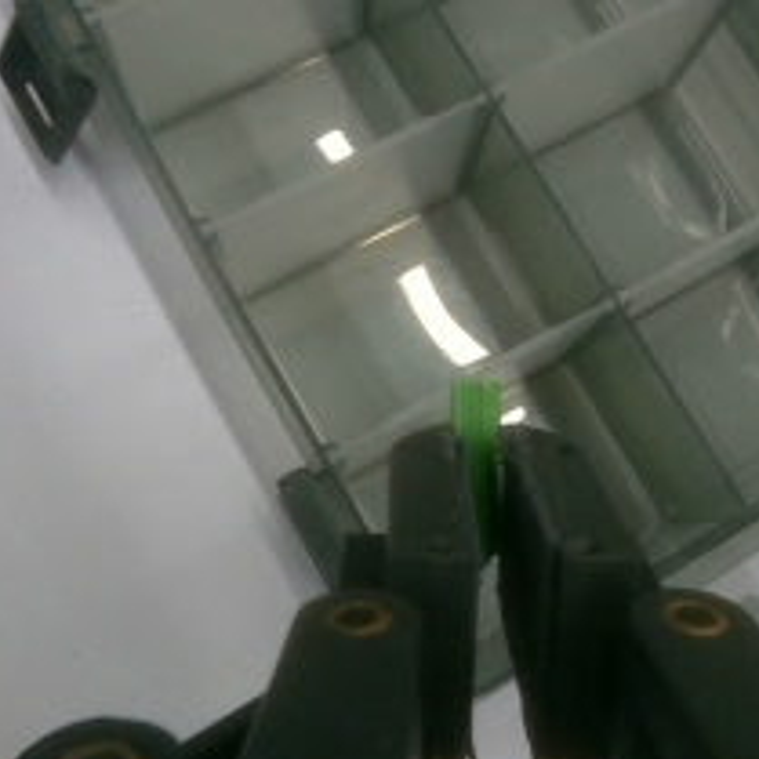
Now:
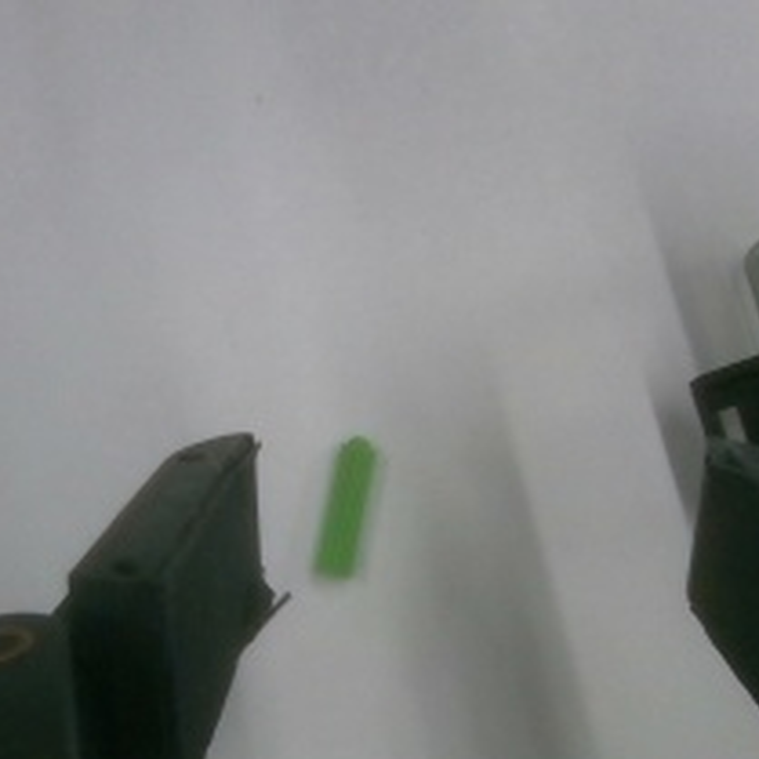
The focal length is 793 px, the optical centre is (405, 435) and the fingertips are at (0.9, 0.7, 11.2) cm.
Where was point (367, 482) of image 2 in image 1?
out of view
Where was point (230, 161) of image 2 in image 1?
out of view
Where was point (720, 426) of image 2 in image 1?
[32, 103]
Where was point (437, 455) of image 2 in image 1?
out of view
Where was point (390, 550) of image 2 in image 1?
out of view
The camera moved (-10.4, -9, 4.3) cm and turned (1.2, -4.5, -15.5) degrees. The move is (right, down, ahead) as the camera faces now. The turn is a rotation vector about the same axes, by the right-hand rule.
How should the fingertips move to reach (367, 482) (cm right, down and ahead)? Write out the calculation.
In image 1: out of view, so can't triangulate
Depth by eye ~ 14.4 cm
Right of the camera = (x - centre x) * depth / focal length = (367 - 405) * 14.4 / 793 = -0.7 cm
Down from the camera = (y - centre y) * depth / focal length = (482 - 435) * 14.4 / 793 = 0.9 cm
From the fingertips = (right, down, depth) - fingertips = (-0.7, 0.9, 14.4) - (0.9, 0.7, 11.2) = (-1.6, 0.2, 3.2) cm
Would the fingertips close on that exact spot? no
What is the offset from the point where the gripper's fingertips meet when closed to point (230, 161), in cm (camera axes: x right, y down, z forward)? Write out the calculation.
In image 1: out of view, so can't triangulate
Depth by eye ~ 15.5 cm
Right of the camera = (x - centre x) * depth / focal length = (230 - 405) * 15.5 / 793 = -3.4 cm
Down from the camera = (y - centre y) * depth / focal length = (161 - 435) * 15.5 / 793 = -5.4 cm
From the fingertips = (right, down, depth) - fingertips = (-3.4, -5.4, 15.5) - (0.9, 0.7, 11.2) = (-4.3, -6.1, 4.3) cm
Would the fingertips close on that exact spot? no
